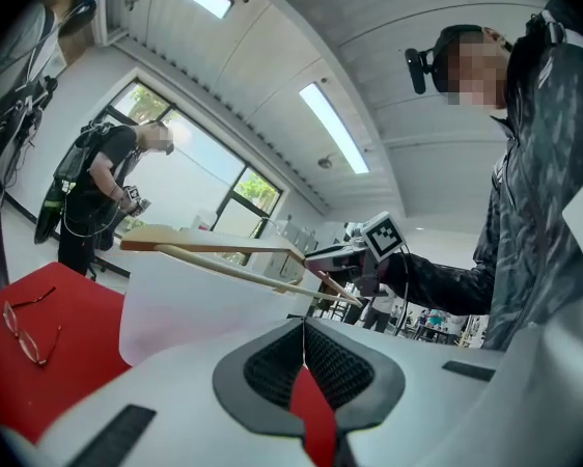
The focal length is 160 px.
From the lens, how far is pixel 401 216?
8.024ft

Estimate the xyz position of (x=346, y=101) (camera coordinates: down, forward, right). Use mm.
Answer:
(-1510, 1407, 594)

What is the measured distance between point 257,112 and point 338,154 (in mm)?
1408

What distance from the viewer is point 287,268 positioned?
2865mm

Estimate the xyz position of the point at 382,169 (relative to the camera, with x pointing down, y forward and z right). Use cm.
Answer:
(-98.5, 205.9, 135.7)

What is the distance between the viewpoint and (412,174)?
1829mm

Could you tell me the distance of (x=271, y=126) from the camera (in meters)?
2.244

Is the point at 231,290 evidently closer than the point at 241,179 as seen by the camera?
Yes

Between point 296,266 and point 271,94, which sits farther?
point 296,266

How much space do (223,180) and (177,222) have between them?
1105 mm

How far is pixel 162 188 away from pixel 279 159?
212.9 centimetres

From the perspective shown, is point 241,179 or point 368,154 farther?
point 241,179

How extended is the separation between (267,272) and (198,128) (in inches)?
111.83

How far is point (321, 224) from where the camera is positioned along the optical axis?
3.968m

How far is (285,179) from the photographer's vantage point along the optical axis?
315.6 cm

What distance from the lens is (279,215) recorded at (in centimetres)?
321.0

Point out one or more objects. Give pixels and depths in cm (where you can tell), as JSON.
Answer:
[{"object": "held hanger", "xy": [212, 247]}, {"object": "container", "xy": [192, 308], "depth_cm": 22.6}]

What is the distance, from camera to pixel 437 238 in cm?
445.9
